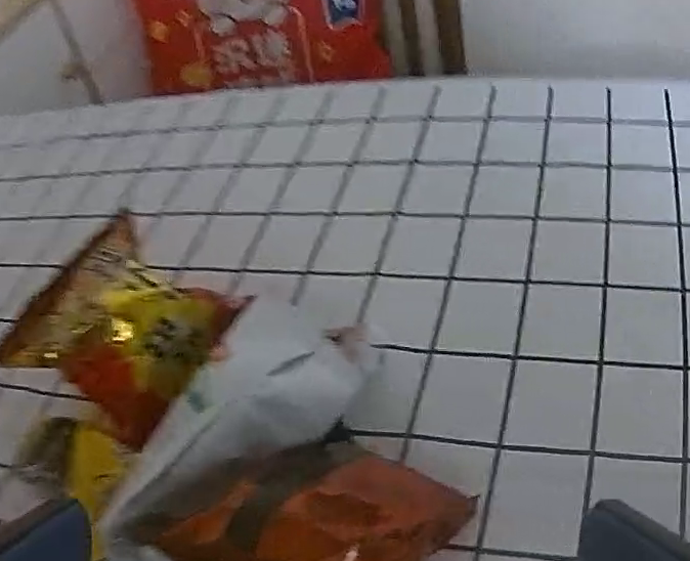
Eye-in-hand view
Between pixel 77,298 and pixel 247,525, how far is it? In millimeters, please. About 143 mm.
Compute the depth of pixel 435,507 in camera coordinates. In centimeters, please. About 24.8 cm.
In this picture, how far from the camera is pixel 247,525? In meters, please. About 0.223 m.
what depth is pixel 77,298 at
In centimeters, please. About 31.6 cm.
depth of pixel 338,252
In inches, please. About 15.8 in.
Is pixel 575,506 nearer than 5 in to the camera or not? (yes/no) No.
